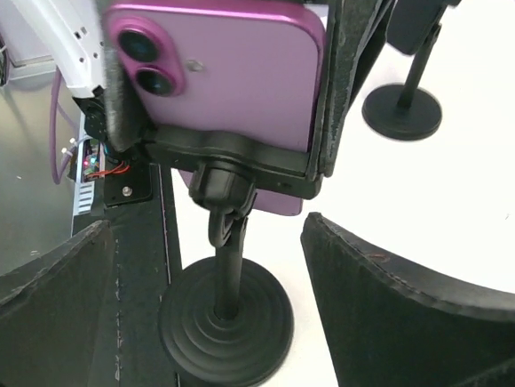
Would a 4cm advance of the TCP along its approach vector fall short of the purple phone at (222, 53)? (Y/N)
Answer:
N
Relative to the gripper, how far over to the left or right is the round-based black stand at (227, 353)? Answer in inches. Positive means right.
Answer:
0.7
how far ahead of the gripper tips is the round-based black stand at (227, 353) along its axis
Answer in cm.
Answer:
2.4
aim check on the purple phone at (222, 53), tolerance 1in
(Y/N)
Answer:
N
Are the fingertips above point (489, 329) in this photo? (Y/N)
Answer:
Y
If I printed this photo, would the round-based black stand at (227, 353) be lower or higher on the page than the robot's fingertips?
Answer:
lower
